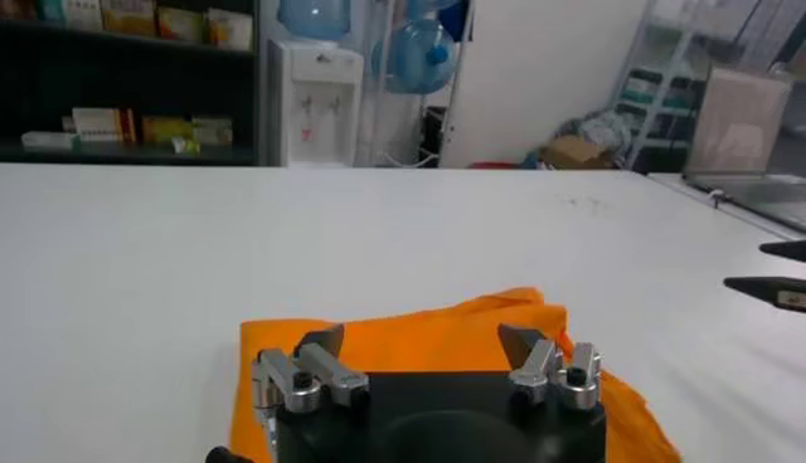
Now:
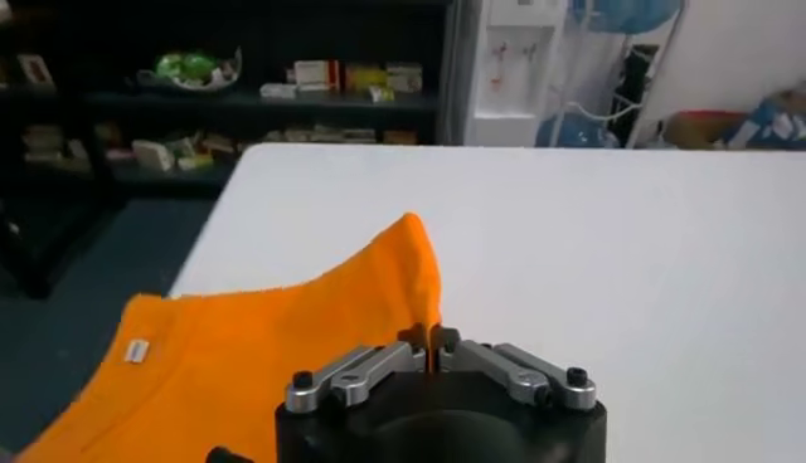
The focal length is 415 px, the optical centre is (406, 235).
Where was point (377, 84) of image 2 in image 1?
[180, 136]
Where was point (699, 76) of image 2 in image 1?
[482, 134]
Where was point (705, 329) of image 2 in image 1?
[443, 297]
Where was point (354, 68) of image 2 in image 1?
[153, 119]
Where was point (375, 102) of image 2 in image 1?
[178, 153]
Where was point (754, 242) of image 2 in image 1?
[491, 230]
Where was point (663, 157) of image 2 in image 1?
[427, 174]
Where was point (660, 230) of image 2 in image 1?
[416, 226]
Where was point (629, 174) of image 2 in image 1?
[396, 186]
